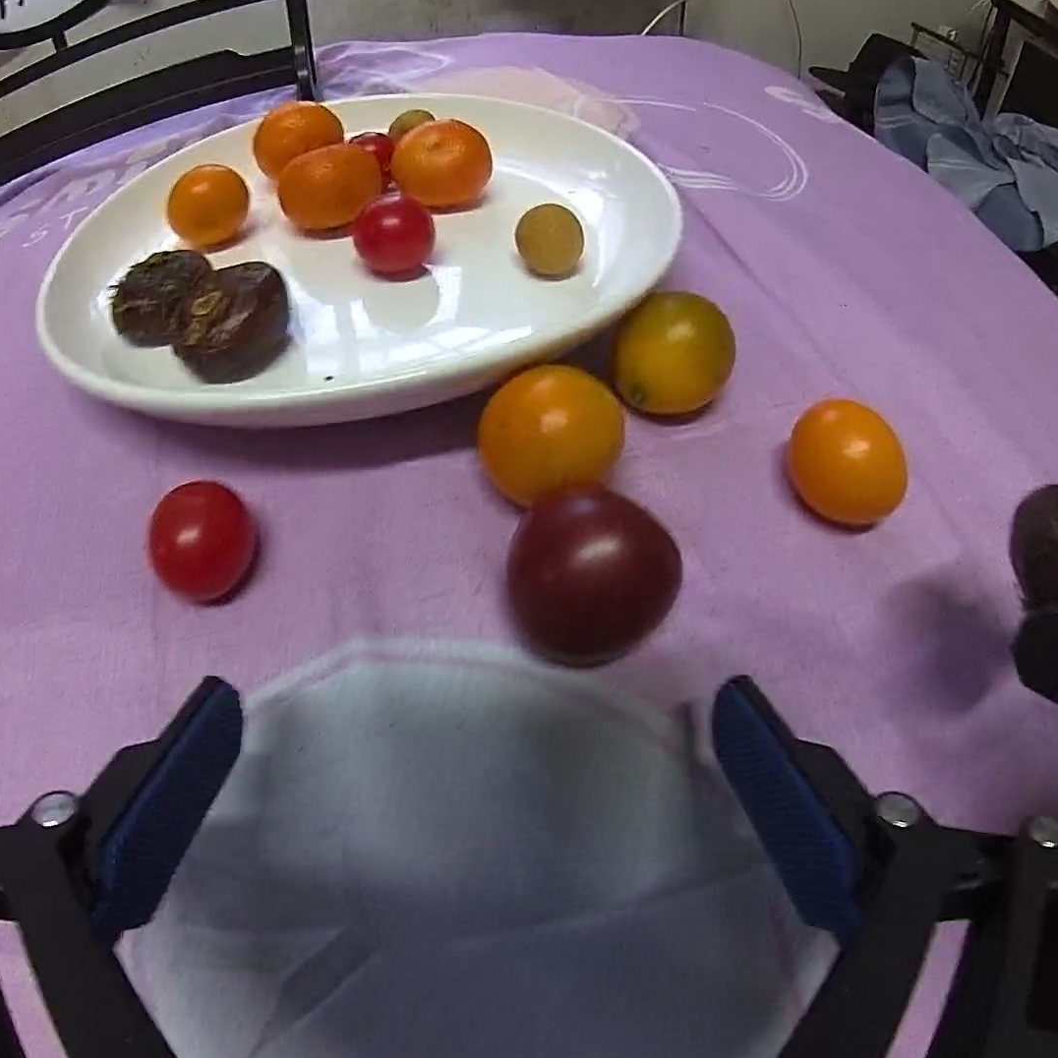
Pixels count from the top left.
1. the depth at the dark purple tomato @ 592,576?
~11.8 cm
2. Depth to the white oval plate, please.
~24.6 cm
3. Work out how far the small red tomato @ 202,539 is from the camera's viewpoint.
~13.3 cm
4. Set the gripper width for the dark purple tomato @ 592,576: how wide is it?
~3.6 cm
